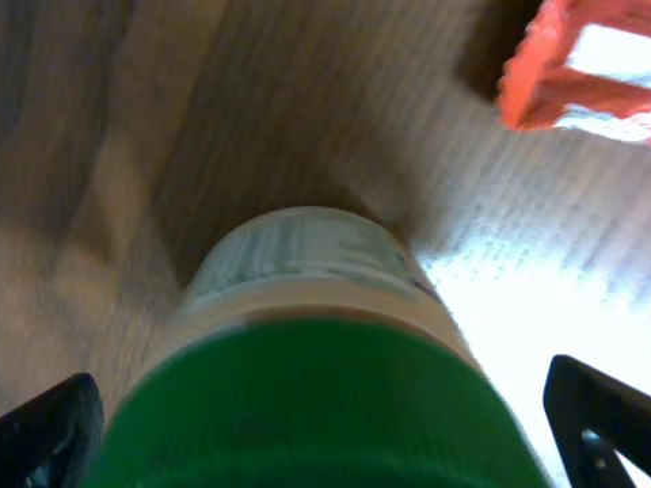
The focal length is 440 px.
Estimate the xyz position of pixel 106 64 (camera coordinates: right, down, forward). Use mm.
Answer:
(-54, -44, 106)

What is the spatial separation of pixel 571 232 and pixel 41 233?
14.7cm

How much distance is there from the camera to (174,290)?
0.126 meters

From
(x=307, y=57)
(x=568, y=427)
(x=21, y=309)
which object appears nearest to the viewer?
(x=568, y=427)

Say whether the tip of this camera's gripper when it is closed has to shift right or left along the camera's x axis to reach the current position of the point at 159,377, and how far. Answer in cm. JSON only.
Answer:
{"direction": "left", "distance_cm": 2.1}

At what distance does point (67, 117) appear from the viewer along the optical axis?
0.359 ft

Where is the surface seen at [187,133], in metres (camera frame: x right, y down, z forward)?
(-0.035, -0.028, 0.112)

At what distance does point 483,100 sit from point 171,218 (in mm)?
87

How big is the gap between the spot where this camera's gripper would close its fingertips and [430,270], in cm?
5.2

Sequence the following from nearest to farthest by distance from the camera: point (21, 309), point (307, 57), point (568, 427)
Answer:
point (568, 427), point (307, 57), point (21, 309)

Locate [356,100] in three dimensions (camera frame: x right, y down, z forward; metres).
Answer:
(0.008, -0.036, 0.110)

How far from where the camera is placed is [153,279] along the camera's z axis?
0.125 meters

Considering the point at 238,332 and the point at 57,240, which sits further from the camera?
the point at 57,240

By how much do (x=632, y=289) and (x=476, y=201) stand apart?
5.5cm

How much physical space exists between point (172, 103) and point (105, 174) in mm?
27

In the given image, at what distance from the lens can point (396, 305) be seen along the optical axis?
7.3 cm

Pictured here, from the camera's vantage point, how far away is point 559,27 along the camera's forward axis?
0.095 m

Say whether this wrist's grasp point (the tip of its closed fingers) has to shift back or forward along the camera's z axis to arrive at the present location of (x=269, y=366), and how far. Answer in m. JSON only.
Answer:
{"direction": "back", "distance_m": 0.038}

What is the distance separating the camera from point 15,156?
0.369 ft

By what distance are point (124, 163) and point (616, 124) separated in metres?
0.119

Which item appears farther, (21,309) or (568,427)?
(21,309)

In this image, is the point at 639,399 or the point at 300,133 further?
the point at 300,133

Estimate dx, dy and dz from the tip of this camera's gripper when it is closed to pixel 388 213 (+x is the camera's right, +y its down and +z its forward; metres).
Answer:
(0.020, -0.043, 0.025)

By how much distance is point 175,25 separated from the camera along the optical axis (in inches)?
4.09

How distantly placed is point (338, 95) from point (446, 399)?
79mm

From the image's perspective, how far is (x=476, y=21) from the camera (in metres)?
0.106

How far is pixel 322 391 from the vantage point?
53 millimetres
